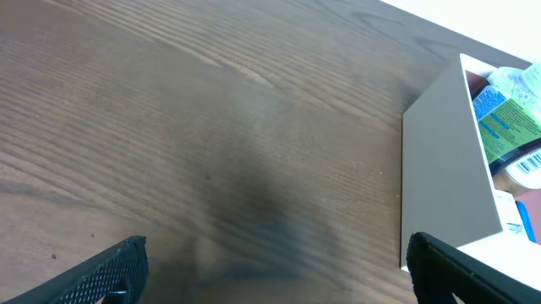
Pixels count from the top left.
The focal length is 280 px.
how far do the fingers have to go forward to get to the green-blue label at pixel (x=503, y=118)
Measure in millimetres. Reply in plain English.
The gripper's remaining advance to be level with the green-blue label at pixel (x=503, y=118) is 152 mm.
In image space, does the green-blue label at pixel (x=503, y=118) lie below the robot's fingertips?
No.
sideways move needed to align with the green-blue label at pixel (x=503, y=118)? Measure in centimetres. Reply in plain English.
The side-to-side move that centers the gripper on the green-blue label at pixel (x=503, y=118) is 19.8 cm to the right.
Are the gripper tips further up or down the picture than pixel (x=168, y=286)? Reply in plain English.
In the picture, the gripper tips appear further up.
